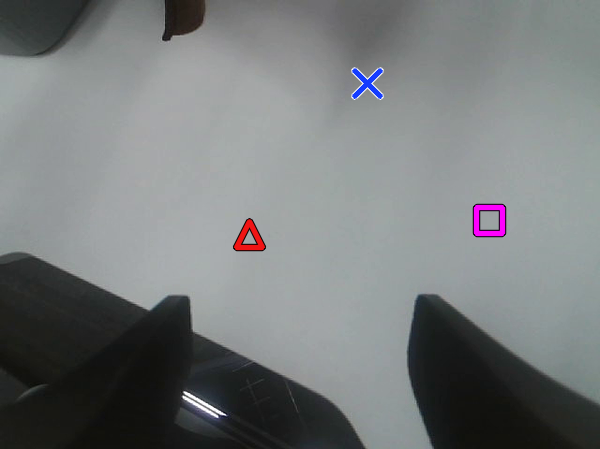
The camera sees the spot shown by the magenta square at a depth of 0.317 meters.
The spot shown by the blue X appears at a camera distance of 0.376 meters.
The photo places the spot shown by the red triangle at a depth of 0.363 meters.
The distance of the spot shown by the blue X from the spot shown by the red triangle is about 0.153 meters.
